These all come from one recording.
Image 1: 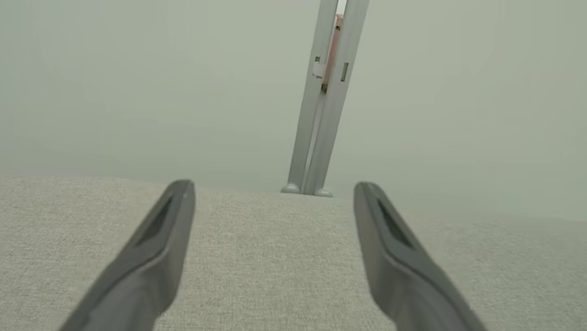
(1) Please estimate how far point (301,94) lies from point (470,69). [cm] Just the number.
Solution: 32.9
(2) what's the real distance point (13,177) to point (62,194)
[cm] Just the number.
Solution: 7.3
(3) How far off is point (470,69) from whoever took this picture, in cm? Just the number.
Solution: 80.1
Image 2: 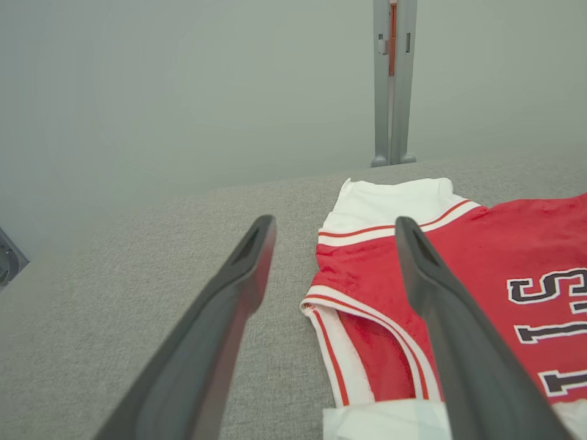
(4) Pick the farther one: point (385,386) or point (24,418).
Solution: point (24,418)
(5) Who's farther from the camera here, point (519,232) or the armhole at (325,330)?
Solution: point (519,232)
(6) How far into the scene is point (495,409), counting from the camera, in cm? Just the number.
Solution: 5.0
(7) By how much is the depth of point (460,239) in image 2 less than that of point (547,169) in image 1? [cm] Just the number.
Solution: 66.9
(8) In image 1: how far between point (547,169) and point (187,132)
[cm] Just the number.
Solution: 78.6
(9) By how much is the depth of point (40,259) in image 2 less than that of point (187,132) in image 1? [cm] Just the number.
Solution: 38.8
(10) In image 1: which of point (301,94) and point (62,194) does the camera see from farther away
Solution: point (301,94)
